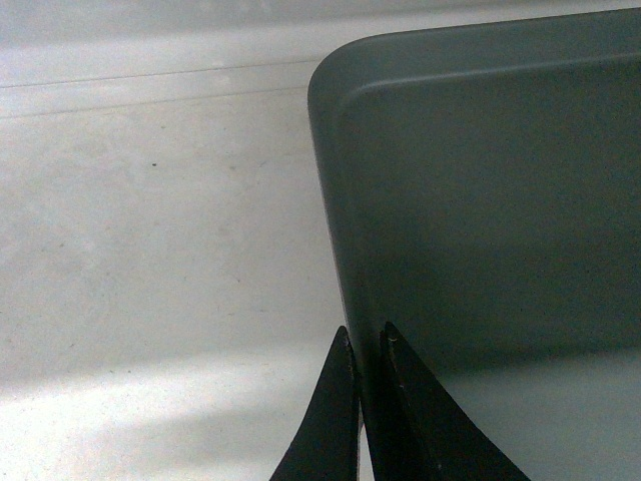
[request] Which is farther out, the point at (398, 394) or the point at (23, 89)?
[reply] The more distant is the point at (23, 89).
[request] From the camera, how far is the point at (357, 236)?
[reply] I'd say 123 mm.
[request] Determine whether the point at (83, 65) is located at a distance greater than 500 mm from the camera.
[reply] no
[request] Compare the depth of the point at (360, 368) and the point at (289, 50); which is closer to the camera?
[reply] Should be the point at (360, 368).
